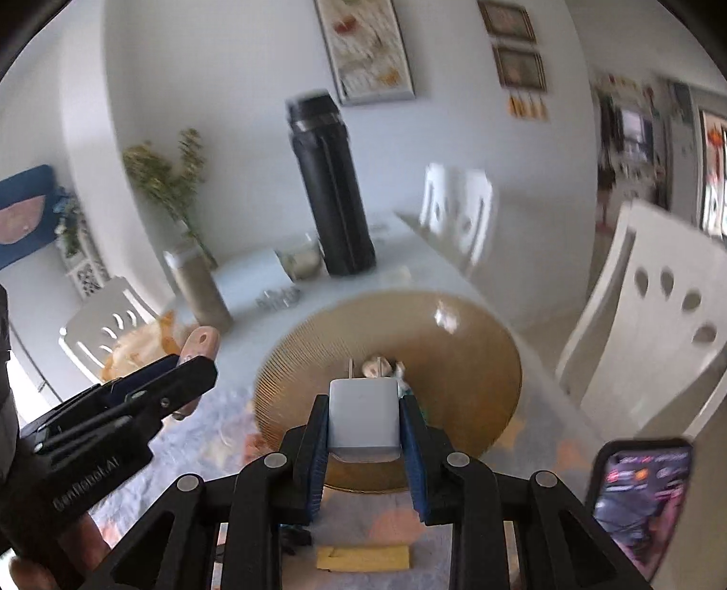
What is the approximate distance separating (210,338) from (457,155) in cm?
107.8

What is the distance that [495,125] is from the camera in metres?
0.93

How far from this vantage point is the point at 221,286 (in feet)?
2.54

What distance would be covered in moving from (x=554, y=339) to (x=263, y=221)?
4.969ft

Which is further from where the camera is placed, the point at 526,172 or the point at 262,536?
the point at 526,172

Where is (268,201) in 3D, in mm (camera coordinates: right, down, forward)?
(-322, -327, 944)

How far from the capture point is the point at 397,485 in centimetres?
18.1

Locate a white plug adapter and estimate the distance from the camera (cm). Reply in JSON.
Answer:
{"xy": [364, 413], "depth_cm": 10.2}

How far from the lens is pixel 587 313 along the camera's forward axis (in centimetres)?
49.3

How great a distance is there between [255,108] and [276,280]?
23.94 inches

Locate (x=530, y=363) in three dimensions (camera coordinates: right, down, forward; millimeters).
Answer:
(212, 82, 322)

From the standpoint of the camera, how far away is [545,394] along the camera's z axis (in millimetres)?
277

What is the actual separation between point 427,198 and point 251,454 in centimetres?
87.6

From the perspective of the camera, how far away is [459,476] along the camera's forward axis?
0.07 metres

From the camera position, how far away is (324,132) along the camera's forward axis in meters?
0.47

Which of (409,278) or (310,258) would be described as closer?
(409,278)

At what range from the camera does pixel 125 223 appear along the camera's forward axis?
2.282ft

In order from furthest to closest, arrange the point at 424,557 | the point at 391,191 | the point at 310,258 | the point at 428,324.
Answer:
1. the point at 391,191
2. the point at 310,258
3. the point at 428,324
4. the point at 424,557
